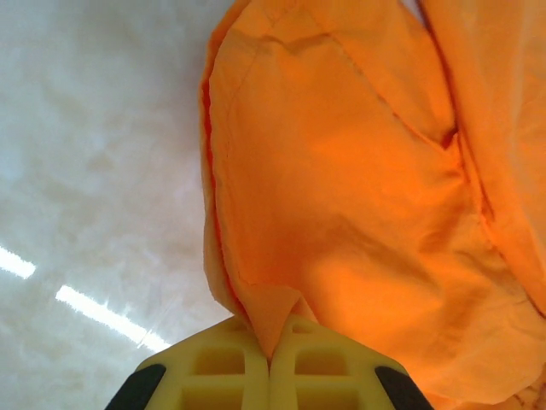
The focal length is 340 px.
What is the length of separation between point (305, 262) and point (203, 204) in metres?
0.079

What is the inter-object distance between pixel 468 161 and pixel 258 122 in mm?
181

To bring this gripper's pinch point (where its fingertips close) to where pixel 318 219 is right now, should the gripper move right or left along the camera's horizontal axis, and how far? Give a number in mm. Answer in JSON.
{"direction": "right", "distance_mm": 35}

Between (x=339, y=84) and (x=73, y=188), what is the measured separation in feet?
0.581

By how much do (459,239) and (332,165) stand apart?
0.135 metres

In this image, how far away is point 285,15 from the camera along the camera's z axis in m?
0.207

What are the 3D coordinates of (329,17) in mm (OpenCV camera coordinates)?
(40, -123, 215)

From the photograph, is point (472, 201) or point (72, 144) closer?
point (72, 144)

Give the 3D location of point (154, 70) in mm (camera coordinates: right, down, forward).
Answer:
(-63, -76, 186)

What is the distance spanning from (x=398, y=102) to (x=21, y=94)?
0.234m

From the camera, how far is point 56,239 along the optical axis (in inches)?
7.28

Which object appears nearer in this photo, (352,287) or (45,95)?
(45,95)

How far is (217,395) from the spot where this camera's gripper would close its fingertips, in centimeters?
3.6

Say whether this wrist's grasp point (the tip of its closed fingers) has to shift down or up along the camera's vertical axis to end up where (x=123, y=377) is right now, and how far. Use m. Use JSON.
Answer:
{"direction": "down", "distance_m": 0.074}

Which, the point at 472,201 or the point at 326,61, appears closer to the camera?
the point at 326,61

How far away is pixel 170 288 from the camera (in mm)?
213

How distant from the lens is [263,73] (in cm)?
20.5

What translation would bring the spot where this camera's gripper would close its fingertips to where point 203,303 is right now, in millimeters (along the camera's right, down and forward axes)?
(-43, 30, 130)

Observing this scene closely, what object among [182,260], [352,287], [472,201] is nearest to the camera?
[182,260]

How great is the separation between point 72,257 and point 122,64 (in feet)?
0.364

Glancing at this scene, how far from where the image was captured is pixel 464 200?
10.93 inches

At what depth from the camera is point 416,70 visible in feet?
0.807

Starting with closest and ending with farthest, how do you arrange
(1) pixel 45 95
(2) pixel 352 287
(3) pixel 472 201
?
(1) pixel 45 95 → (2) pixel 352 287 → (3) pixel 472 201

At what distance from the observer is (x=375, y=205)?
250 mm

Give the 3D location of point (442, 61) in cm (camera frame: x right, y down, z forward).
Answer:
(13.3, -11.1, 25.2)

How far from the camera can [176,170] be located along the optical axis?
201 millimetres

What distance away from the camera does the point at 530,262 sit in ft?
0.952
